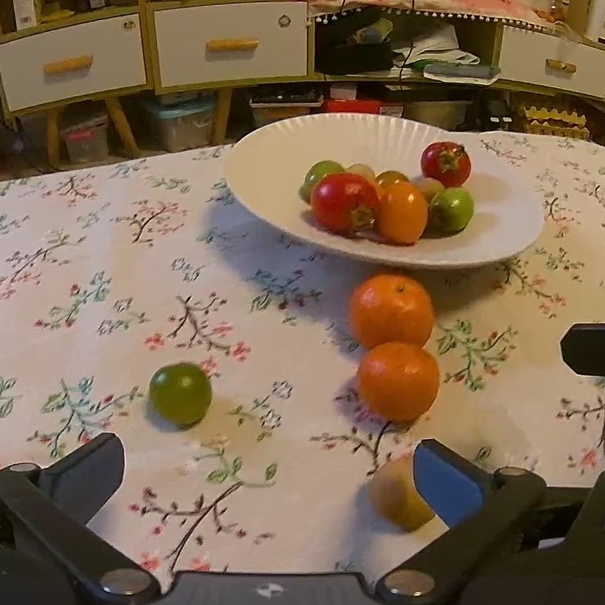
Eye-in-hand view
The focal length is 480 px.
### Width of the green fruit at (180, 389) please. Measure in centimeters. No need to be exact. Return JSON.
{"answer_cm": 3}

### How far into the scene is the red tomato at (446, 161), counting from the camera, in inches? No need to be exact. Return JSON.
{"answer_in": 12}

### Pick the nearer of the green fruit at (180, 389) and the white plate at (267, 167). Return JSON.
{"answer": "green fruit"}

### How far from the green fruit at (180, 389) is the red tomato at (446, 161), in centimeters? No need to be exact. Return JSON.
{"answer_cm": 23}

